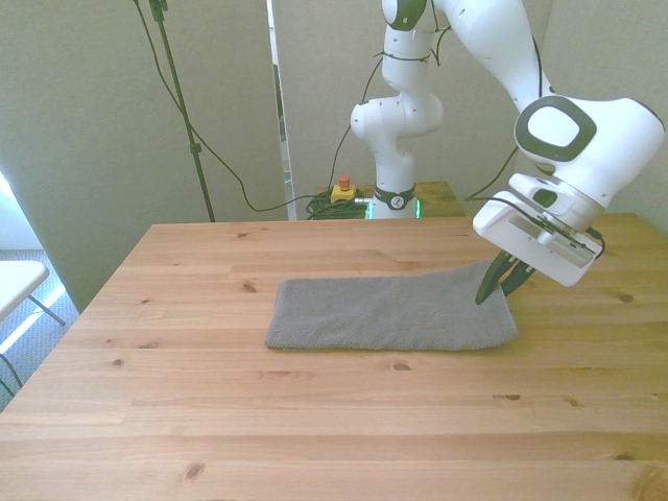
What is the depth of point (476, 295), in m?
0.662
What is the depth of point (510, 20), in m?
0.635
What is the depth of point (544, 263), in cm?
62.1
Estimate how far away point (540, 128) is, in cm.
57.7
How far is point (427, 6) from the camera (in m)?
0.749
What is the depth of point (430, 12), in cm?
75.8
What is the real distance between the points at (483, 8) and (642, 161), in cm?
32.9
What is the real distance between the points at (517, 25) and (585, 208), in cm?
31.5
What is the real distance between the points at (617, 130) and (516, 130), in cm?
12.8
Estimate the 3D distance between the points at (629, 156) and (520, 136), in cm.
14.0
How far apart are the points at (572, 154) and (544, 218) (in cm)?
9.4
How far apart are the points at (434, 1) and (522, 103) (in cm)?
24.5
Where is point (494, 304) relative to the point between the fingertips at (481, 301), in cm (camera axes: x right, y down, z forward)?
1.7, 0.4, -1.0
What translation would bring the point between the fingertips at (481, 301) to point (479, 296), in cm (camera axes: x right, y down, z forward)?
-1.0, -0.9, -1.7
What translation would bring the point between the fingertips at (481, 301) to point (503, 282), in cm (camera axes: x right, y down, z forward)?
3.2, -3.2, -1.0
